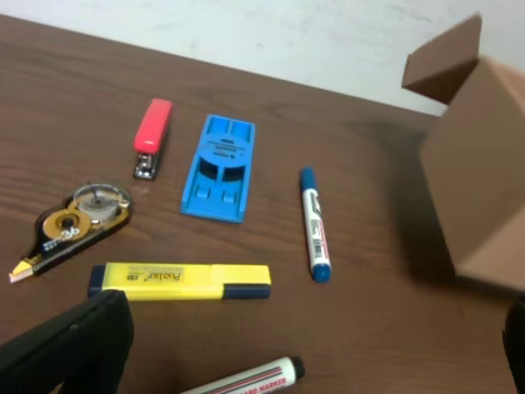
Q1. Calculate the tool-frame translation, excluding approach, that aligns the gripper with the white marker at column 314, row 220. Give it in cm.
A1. left 0.1 centimetres and down 12.3 centimetres

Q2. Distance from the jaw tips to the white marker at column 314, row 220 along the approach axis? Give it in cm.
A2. 22.7 centimetres

